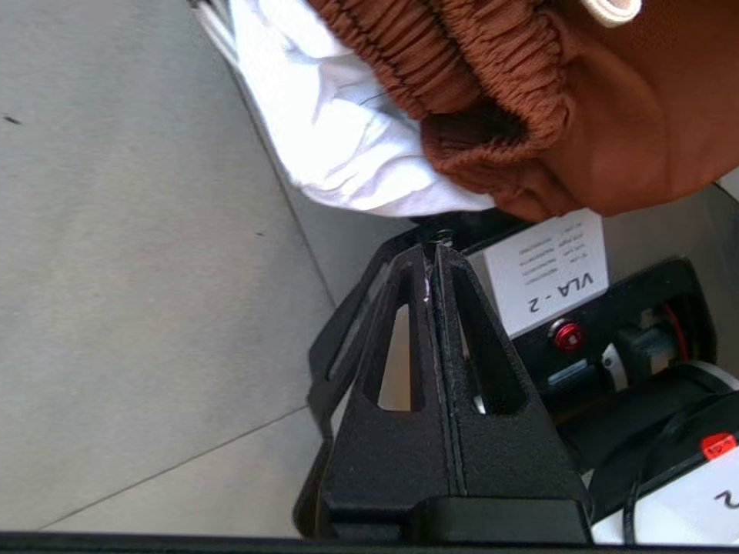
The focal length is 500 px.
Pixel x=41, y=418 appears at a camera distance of 23.7 in.
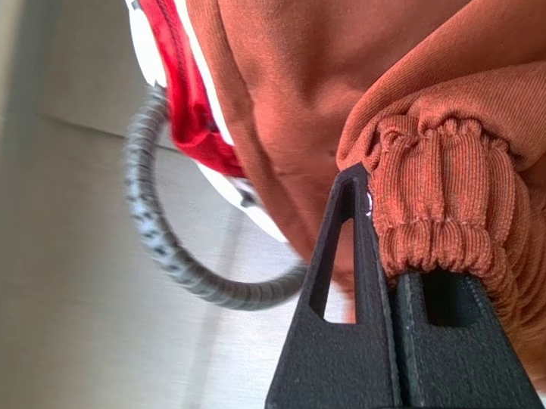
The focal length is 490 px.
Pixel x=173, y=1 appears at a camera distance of 8.8 in.
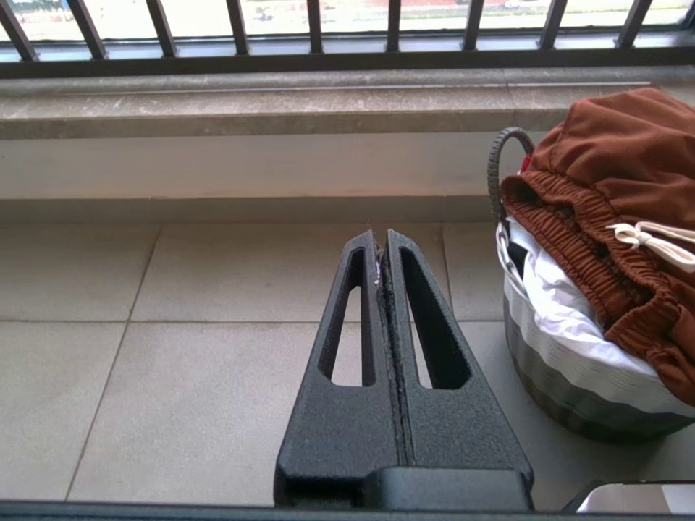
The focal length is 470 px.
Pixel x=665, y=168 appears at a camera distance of 18.8 in.
